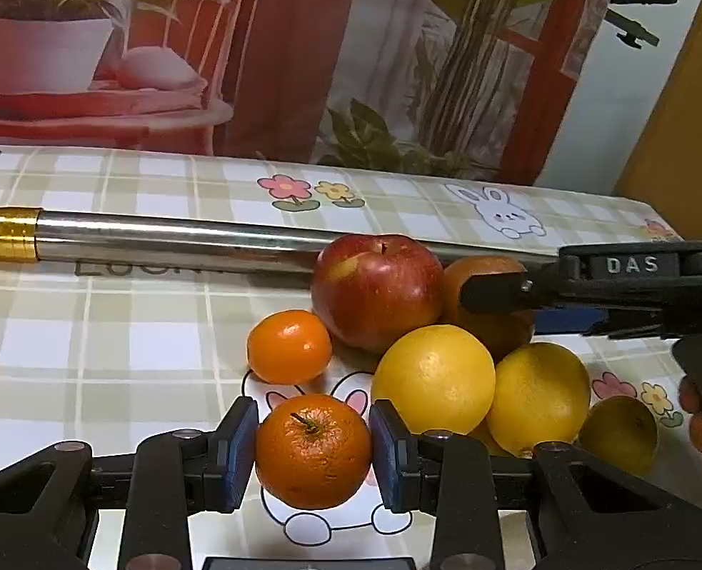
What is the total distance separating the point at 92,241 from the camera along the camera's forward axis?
0.871 feet

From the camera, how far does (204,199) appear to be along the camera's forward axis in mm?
361

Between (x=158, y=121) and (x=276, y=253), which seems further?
(x=158, y=121)

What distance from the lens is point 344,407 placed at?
0.144 meters

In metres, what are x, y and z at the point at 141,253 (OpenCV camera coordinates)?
(-0.115, -0.018, 0.278)

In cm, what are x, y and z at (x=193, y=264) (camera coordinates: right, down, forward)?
(-8.8, -1.1, 29.1)

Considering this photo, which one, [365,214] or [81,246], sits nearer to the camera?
[81,246]

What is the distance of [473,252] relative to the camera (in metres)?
0.348

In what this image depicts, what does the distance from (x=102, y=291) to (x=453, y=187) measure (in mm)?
337

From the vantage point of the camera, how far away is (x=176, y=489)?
0.264ft

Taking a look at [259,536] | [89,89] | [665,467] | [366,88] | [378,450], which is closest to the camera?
[378,450]

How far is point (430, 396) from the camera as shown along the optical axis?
22.2 cm

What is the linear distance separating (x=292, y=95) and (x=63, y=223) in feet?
1.317

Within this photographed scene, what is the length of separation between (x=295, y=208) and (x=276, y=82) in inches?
10.69

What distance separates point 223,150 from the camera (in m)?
0.615

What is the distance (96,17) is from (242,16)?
0.156m

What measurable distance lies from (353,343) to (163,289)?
10.8 centimetres

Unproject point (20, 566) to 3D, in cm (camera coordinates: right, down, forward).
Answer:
(-4.1, 3.6, 5.2)

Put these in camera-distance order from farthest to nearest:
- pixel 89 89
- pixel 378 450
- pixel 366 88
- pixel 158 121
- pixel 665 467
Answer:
pixel 366 88 → pixel 158 121 → pixel 89 89 → pixel 665 467 → pixel 378 450

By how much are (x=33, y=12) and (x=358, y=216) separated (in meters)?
0.389

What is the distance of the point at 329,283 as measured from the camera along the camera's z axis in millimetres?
269

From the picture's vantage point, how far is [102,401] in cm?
21.6

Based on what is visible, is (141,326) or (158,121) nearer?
(141,326)
